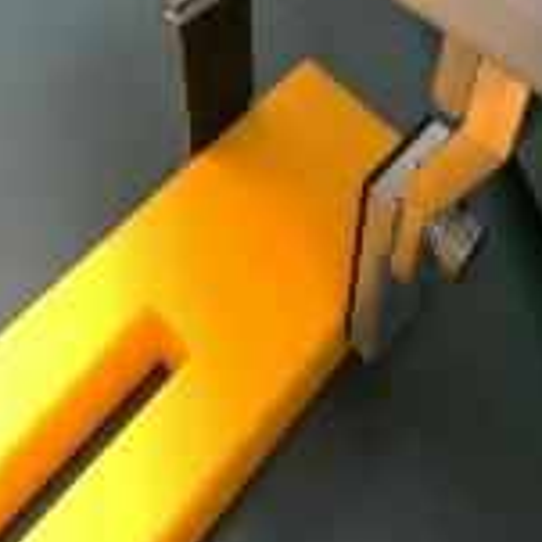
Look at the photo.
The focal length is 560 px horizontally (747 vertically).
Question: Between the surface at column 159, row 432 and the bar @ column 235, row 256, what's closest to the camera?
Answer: The surface at column 159, row 432, it seems.

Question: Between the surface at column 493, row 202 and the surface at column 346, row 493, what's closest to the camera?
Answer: The surface at column 346, row 493, it seems.

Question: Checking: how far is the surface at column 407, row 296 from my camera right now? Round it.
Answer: I'd say 0.14 m.

